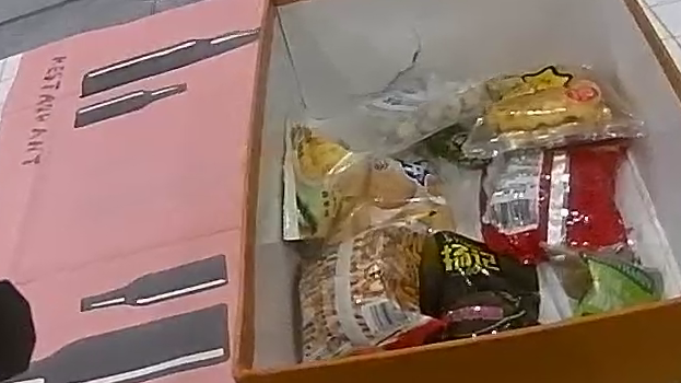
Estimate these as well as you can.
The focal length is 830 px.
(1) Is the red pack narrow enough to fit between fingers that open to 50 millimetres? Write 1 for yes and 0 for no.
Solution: 0
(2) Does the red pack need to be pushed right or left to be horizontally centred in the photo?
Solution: left
